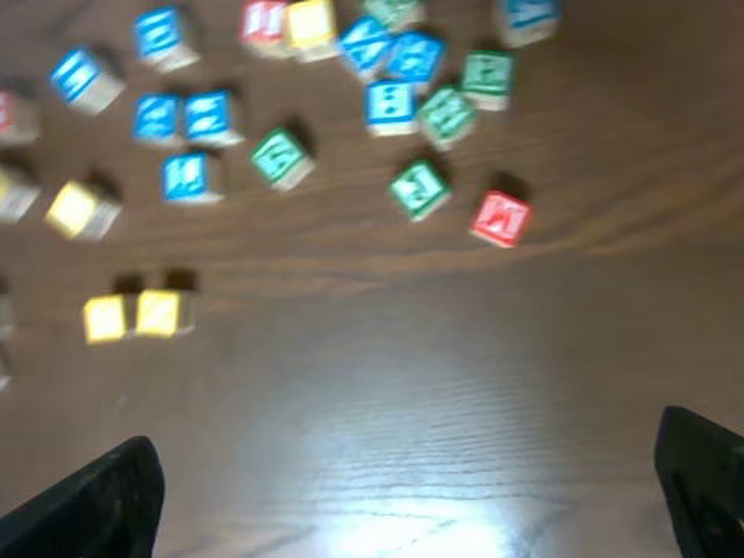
If this photo were placed immediately to the left of another photo, would the yellow cube located at x=105, y=322 be closer to the join than to this photo's outer edge? -> no
Interpolating halfway from the blue-edged cube located at x=188, y=169 toward the green cube located at x=421, y=193, is the new point to the left or right of where you started? -> right
Swiping the blue-edged cube located at x=188, y=169 toward the gripper: right or left, from the camera's view? -> right
From the middle of the image, which direction, right or left, should a sideways sweep go so that it reaches the border having never met the red-M wooden cube located at x=497, y=225? -> left
In top-left-origin pixel coordinates, would checking whether the y of the blue-edged cube located at x=188, y=169 exceeds the y of the yellow cube located at x=105, y=322 return true? -> no
